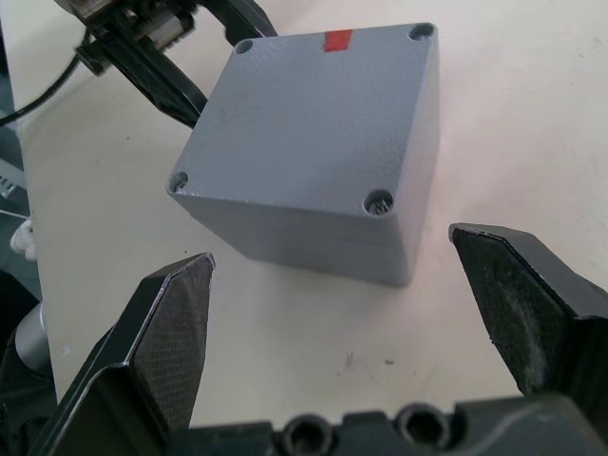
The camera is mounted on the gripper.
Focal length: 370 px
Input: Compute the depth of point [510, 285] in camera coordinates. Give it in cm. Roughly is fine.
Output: 8 cm
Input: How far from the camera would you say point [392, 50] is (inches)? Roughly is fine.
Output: 4 in
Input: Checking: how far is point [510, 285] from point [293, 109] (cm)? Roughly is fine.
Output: 8 cm
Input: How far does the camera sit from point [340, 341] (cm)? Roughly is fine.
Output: 13 cm
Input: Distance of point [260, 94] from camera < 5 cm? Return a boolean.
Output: False
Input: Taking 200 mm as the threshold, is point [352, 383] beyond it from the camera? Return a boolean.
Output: False
